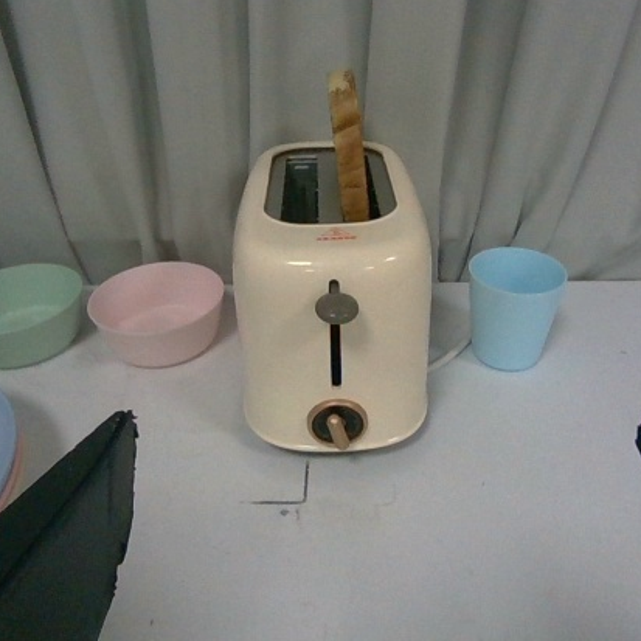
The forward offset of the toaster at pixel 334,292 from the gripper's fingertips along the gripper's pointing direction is 22.8 centimetres.
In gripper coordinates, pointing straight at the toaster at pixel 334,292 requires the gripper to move down.
